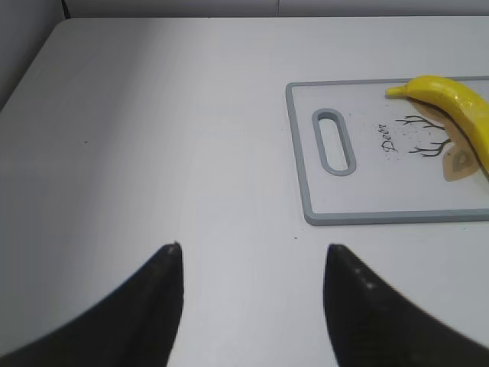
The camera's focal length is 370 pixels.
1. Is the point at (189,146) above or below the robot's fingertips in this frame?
above
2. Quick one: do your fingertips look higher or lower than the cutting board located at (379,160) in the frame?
lower
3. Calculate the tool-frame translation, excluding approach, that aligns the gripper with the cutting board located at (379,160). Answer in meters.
right 0.150 meters, down 0.067 meters
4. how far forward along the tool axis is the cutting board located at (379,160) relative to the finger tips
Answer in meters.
about 0.314 meters
